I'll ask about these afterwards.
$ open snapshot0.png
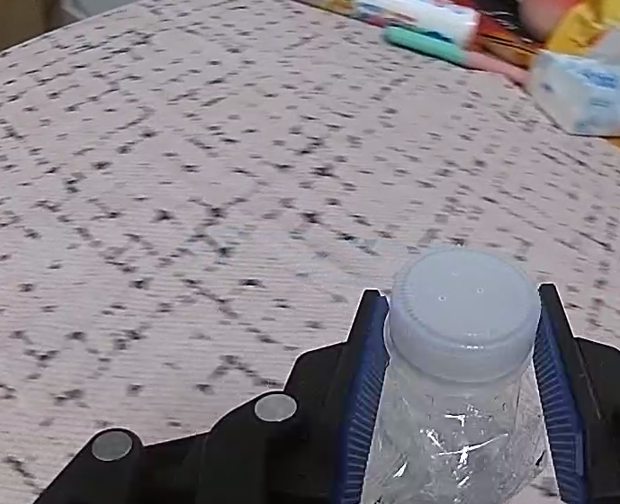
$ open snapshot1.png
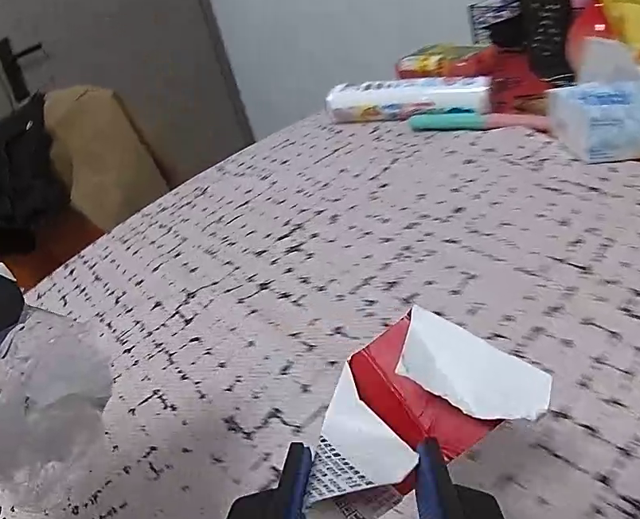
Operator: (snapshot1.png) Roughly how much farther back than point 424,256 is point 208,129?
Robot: 1.544 meters
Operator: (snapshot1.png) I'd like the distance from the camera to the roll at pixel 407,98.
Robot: 0.541 meters
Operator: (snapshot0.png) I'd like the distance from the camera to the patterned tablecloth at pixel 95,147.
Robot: 0.330 meters
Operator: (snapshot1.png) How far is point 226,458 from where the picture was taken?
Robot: 0.240 meters
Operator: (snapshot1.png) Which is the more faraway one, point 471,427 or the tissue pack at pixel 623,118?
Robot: The tissue pack at pixel 623,118
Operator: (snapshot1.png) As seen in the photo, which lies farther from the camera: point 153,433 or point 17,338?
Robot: Point 153,433
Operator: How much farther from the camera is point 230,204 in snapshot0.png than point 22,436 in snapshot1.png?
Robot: 0.179 meters
